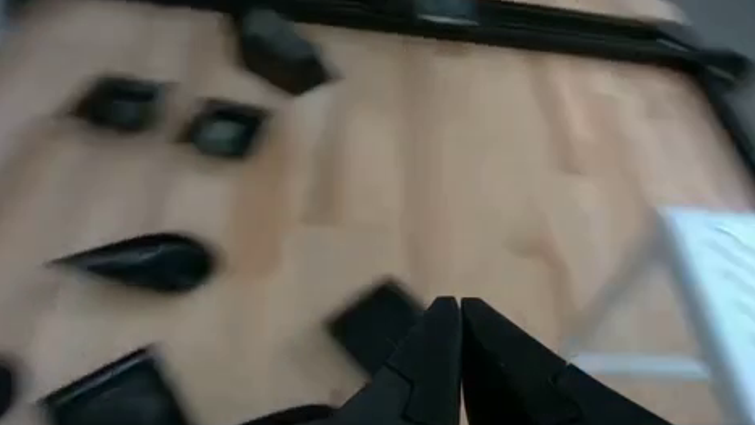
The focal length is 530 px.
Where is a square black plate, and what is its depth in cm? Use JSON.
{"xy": [117, 403], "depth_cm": 29.0}
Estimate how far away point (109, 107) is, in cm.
42.9
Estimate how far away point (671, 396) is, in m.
0.361
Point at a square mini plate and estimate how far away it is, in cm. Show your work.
Position in the image: (223, 126)
Edges: (198, 114), (252, 140)
Size in pixels = sqrt((252 - 198)**2 + (140 - 114)**2) = 60 px
Real size ~ 5.1 cm
Distance = focal length * real size / size in pixels = 530 * 5.1 / 60 = 45.0 cm
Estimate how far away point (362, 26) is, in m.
0.576
